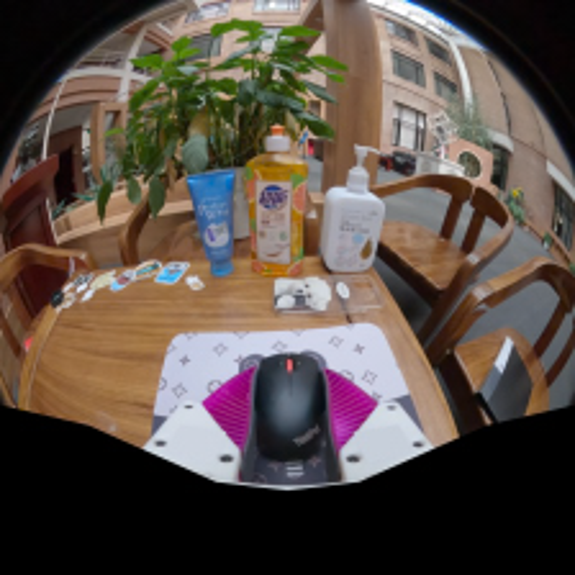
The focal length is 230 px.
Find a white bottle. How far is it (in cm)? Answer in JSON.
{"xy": [352, 224], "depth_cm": 30.4}
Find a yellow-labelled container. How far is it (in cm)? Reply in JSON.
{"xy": [273, 180], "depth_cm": 25.9}
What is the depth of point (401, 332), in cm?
25.8
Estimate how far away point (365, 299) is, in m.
0.31
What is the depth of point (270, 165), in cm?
24.9
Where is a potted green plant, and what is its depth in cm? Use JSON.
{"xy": [188, 119], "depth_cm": 50.4}
